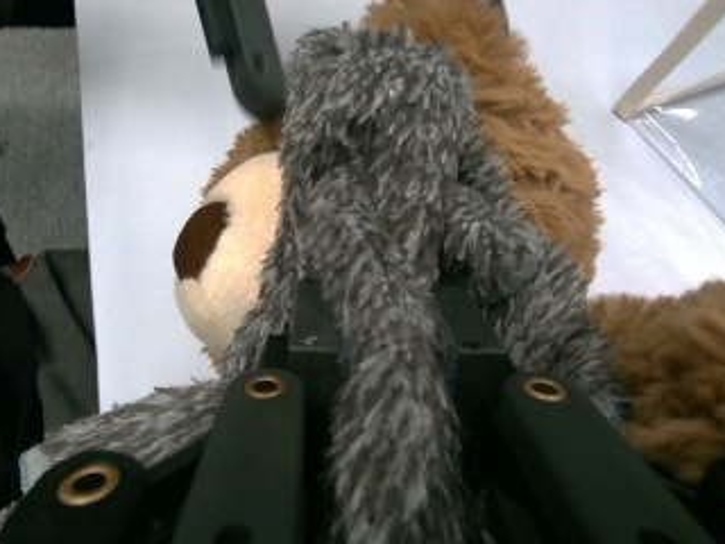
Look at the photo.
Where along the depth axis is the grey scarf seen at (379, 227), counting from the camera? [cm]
9.3 cm
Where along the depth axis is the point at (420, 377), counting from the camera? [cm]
7.3 cm
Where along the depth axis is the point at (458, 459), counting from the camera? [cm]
7.2 cm
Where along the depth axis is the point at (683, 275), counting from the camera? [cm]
24.2 cm
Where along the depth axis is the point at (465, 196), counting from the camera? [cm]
10.2 cm
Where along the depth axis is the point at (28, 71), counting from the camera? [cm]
126.0 cm
